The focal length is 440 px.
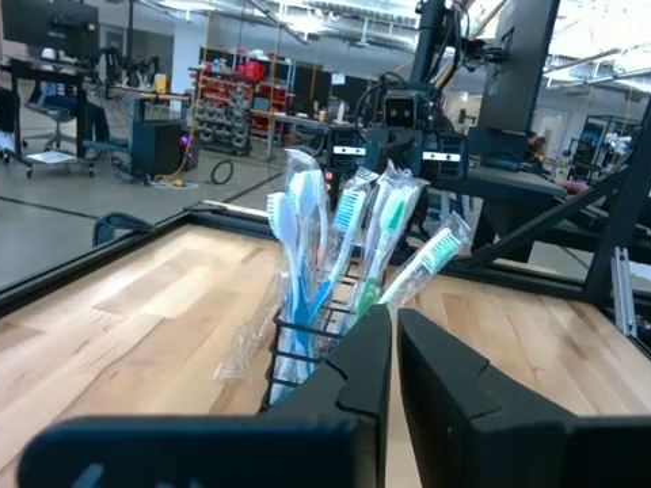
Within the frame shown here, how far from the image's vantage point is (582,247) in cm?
70.9

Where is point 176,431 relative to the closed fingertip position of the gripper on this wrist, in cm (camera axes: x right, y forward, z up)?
(-2.9, -7.3, 0.5)

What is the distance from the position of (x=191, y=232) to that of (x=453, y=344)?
1.628ft

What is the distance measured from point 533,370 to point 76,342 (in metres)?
0.374

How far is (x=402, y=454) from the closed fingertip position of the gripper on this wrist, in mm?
208

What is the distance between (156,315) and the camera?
0.380m

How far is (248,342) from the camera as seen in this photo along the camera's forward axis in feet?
1.195

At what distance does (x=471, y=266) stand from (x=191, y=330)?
0.367m

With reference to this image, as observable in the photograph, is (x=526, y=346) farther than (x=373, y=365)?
Yes

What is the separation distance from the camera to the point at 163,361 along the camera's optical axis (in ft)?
1.078

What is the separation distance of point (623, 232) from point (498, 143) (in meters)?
0.486

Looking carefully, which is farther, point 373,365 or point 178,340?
point 178,340

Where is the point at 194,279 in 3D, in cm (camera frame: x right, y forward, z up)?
(-12.8, 44.1, -3.5)

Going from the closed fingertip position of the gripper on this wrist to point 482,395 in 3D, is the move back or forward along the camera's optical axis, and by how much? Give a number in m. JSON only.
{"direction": "back", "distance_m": 0.046}

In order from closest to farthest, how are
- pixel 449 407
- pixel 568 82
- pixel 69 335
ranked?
pixel 449 407 < pixel 69 335 < pixel 568 82

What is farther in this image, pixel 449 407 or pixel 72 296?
pixel 72 296

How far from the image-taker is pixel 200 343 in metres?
0.354

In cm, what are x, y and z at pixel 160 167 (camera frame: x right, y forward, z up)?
(-122.1, 335.3, 57.0)

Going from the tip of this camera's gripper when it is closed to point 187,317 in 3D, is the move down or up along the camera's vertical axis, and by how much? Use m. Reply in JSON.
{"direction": "down", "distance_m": 0.043}

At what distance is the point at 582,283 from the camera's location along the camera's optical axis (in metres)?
0.579

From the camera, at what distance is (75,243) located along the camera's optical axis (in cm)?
209.4

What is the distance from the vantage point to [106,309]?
1.235ft

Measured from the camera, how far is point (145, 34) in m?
3.767

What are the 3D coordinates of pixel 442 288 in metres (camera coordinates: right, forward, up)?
(0.136, 0.502, -0.051)

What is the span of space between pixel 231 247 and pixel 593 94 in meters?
3.754

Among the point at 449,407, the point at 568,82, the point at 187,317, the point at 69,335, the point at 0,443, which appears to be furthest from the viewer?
the point at 568,82

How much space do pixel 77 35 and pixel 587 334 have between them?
405.7 centimetres
